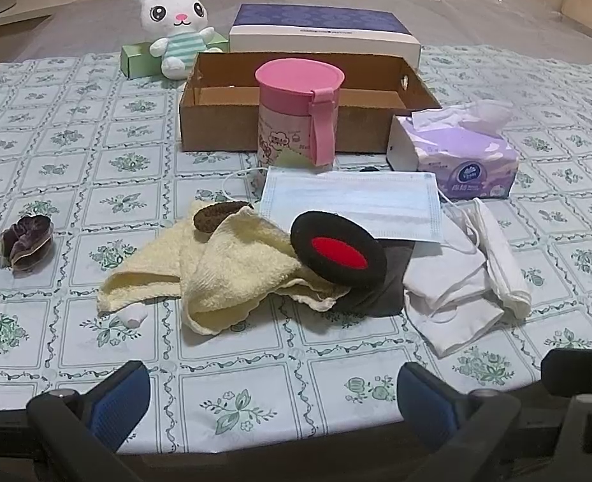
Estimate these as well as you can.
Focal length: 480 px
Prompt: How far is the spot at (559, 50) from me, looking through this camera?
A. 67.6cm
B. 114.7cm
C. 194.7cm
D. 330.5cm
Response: B

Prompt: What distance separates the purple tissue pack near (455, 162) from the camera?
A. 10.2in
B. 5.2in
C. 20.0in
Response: C

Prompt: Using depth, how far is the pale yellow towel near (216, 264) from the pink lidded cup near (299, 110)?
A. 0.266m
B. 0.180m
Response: B

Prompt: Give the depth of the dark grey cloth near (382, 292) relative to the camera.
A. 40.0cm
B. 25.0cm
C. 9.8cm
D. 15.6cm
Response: A

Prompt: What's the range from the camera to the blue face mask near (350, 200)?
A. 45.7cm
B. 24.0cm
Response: A

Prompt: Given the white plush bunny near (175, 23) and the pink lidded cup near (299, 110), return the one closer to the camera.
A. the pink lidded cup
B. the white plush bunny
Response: A

